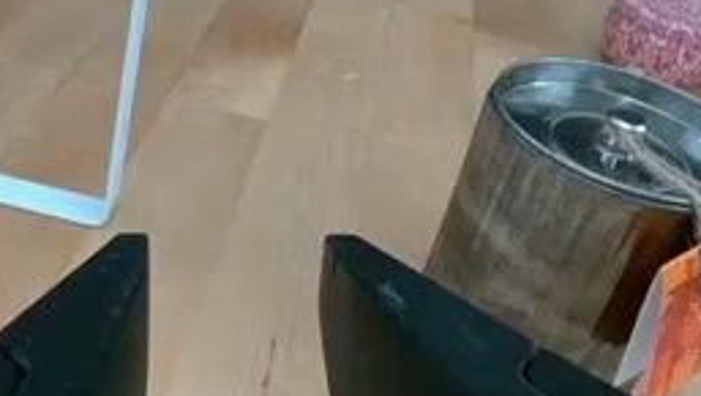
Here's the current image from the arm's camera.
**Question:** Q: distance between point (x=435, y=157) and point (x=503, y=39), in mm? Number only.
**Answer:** 154

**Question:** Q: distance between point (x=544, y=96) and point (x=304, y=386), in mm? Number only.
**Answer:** 114

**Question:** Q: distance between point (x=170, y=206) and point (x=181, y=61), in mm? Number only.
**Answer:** 118

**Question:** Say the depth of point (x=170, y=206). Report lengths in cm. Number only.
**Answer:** 33.8

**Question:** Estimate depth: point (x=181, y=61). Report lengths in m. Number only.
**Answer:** 0.431

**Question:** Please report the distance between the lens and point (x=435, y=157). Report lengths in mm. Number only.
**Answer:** 419

